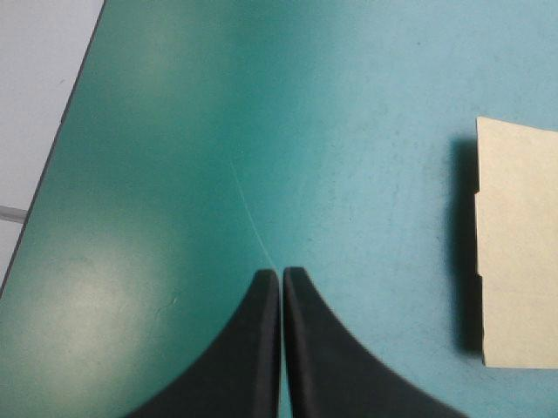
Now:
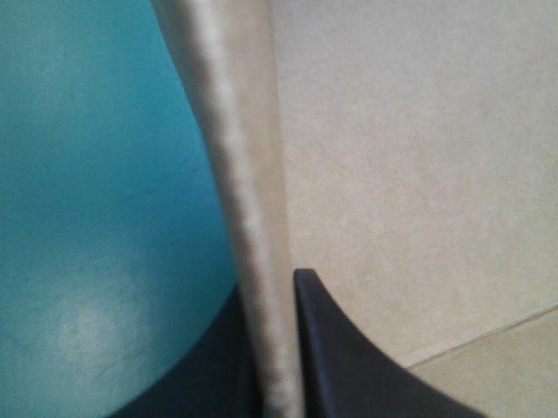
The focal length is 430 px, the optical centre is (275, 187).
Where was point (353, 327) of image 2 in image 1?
on the gripper
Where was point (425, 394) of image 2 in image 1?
on the gripper
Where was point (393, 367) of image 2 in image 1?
on the gripper
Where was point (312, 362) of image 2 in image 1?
on the gripper
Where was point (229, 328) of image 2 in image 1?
on the gripper
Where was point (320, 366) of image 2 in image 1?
on the gripper
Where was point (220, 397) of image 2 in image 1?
on the gripper
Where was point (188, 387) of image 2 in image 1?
on the gripper
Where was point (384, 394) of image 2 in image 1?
on the gripper
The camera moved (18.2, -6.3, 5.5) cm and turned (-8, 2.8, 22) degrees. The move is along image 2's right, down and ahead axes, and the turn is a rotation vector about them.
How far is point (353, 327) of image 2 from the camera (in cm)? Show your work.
In image 1: it moves with the camera, so can't triangulate
Estimated depth ≈ 8.6 cm
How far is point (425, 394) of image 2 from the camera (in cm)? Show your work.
In image 1: it moves with the camera, so can't triangulate
Estimated depth ≈ 6.2 cm
